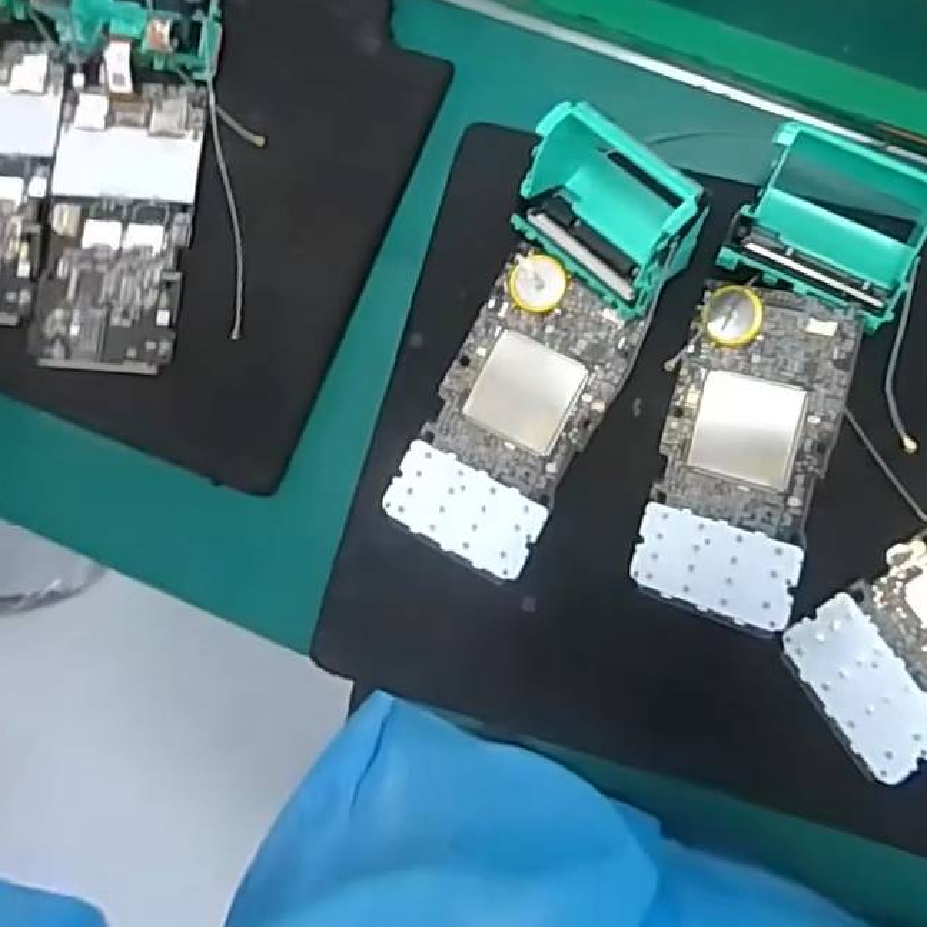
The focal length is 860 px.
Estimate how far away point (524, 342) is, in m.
0.310
